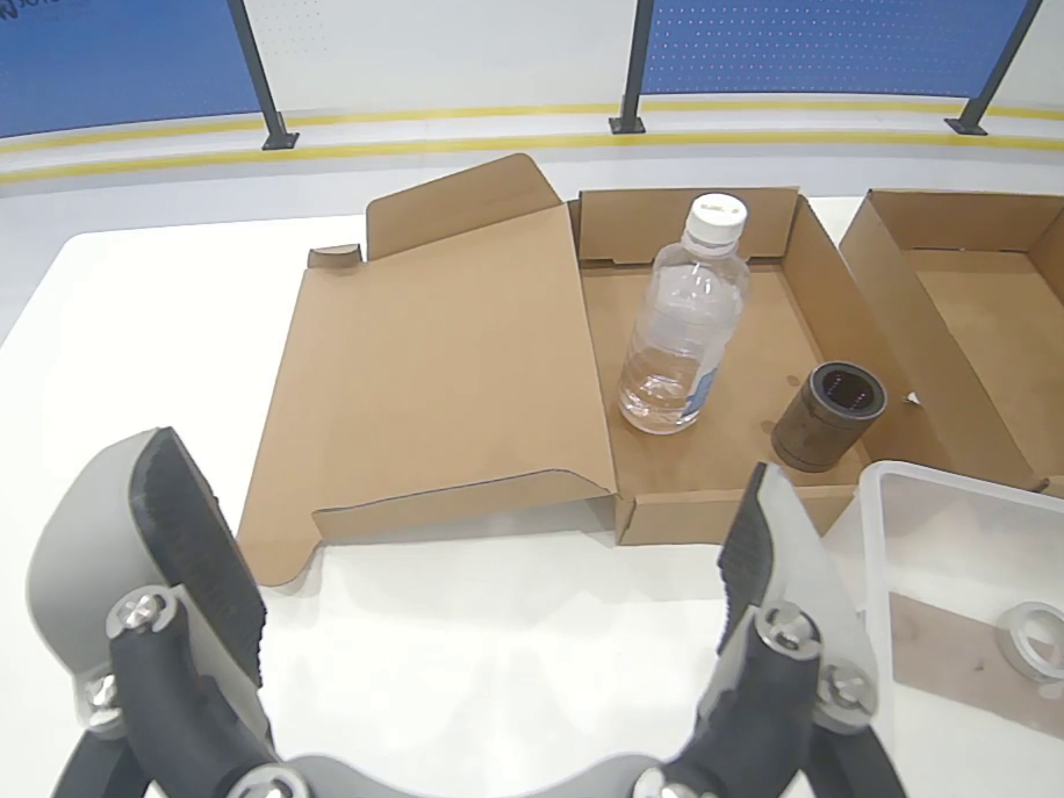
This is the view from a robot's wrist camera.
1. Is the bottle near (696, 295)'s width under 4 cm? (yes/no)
no
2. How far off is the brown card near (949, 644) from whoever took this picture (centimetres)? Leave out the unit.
33.8
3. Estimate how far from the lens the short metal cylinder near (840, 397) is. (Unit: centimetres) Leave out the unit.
38.6
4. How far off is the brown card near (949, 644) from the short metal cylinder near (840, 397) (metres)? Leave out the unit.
0.173
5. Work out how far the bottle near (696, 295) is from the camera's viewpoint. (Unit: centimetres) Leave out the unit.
32.6
